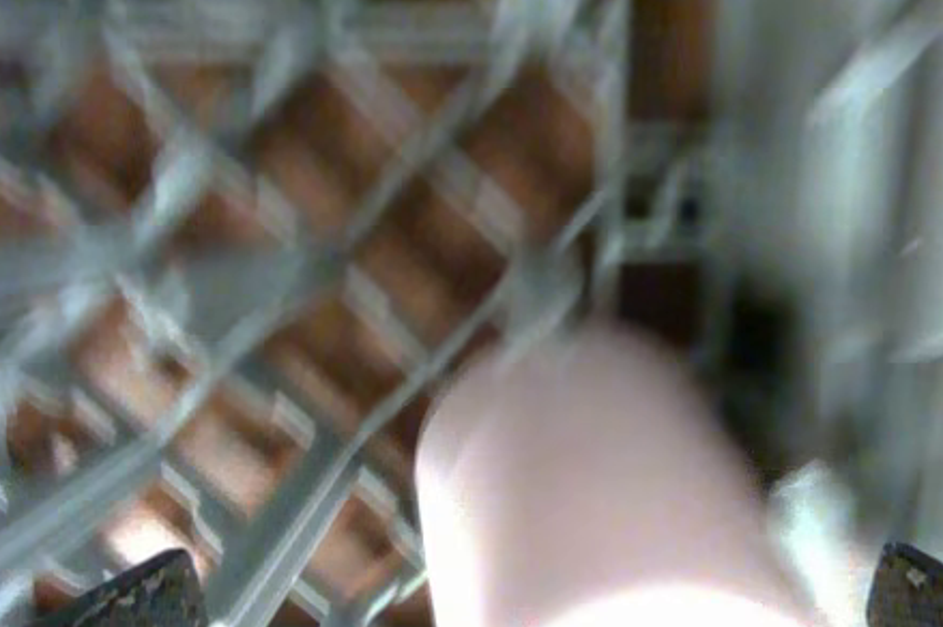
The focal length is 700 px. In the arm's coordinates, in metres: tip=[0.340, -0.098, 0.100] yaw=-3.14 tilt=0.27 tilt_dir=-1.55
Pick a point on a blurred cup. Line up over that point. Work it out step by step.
Blurred cup: at (602, 531)
Going straight down, the gripper lands at: (536, 530)
Offset right in the picture ≈ 0.010 m
Offset up in the picture ≈ 0.001 m
Picture right, in the arm's axes = (cos(yaw), sin(yaw)) = (cos(-3.14), sin(-3.14)) = (-1.000, -0.002)
Picture up, in the arm's axes = (-sin(yaw), cos(yaw)) = (0.002, -1.000)
Move = offset right × picture right + offset up × picture up = 0.010 × (-1.000, -0.002) + 0.001 × (0.002, -1.000) = (-0.010, -0.001) m
New position = tip + move = (0.340, -0.098) + (-0.010, -0.001) = (0.330, -0.099) m
Length of the move = √((-0.010)² + (-0.001)²) = 0.010 m
Already lined up (within 0.02 m)? 0.010 < 0.02, so yes
